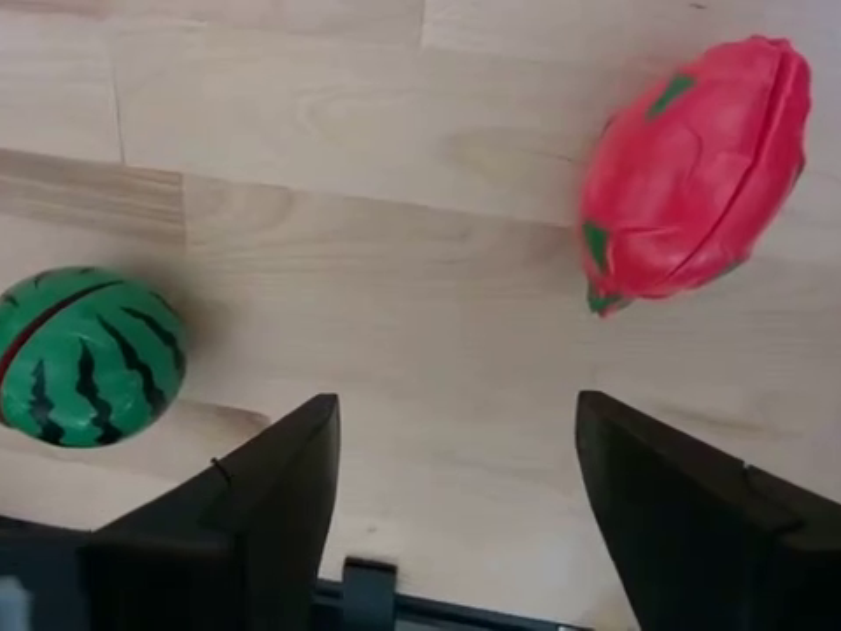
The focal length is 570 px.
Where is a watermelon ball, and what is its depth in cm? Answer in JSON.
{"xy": [77, 347], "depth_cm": 16.8}
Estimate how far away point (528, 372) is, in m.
0.210
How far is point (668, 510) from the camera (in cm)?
7.4
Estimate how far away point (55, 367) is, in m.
0.165
